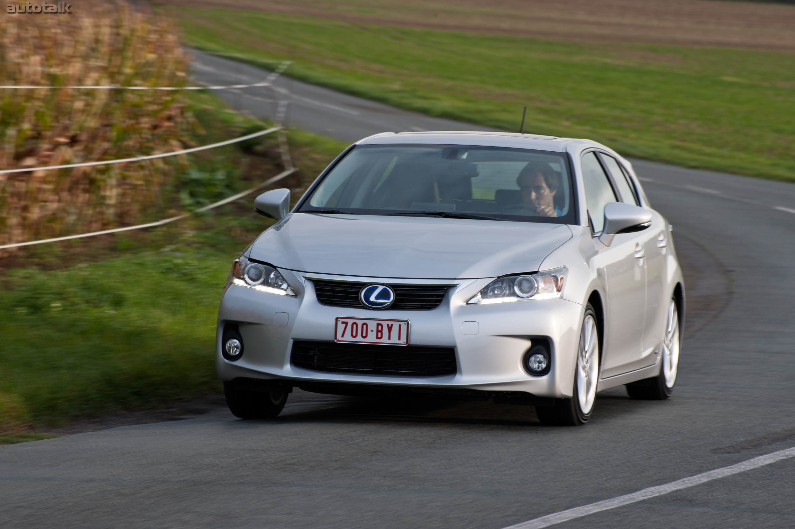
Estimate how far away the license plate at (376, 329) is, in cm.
2246.4
